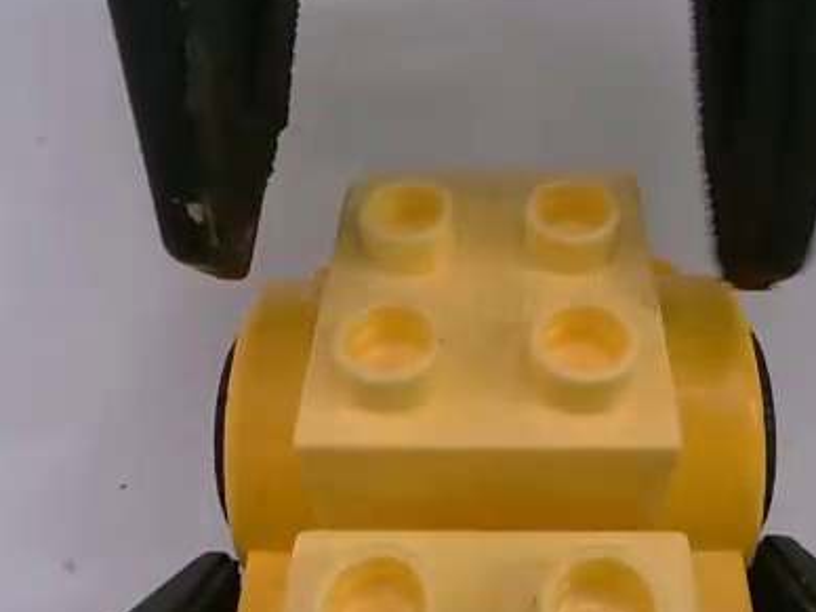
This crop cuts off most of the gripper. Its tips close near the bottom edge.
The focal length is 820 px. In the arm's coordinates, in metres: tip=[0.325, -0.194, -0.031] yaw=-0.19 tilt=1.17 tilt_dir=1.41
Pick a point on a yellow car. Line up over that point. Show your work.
Yellow car: at (491, 480)
Going straight down, the gripper lands at: (491, 594)
Gap right in the picture ≈ 0.002 m
Gap up in the picture ≈ -0.001 m
Picture right, in the arm's axes = (cos(yaw), sin(yaw)) = (cos(-0.19), sin(-0.19)) = (0.982, -0.189)
Picture up, in the arm's axes = (-sin(yaw), cos(yaw)) = (0.189, 0.982)
Move = gap right × picture right + gap up × picture up = 0.002 × (0.982, -0.189) + (-0.001) × (0.189, 0.982) = (0.002, -0.001) m
Target = tip + move = (0.325, -0.194) + (0.002, -0.001) = (0.327, -0.195) m
Distance to move = √(0.002² + (-0.001)²) = 0.002 m
Lined up before the move (within 0.02 m)? 0.002 < 0.02, so yes
